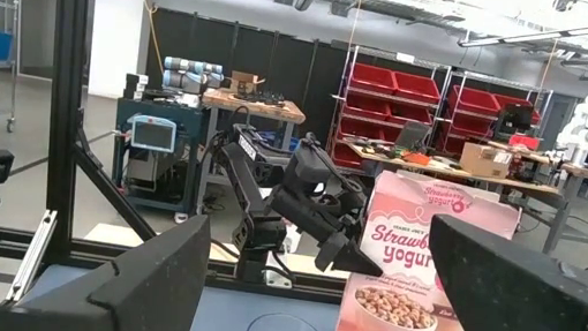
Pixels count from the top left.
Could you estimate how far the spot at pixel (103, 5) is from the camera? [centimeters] 478.8 centimeters.
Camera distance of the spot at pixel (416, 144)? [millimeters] 3606 millimeters.
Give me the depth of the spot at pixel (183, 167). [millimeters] 3074 millimeters.
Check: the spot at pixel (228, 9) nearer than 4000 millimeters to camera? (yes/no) No.
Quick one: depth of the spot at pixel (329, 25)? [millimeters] 5236 millimeters.
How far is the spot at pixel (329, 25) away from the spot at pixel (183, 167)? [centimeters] 325.7 centimeters.
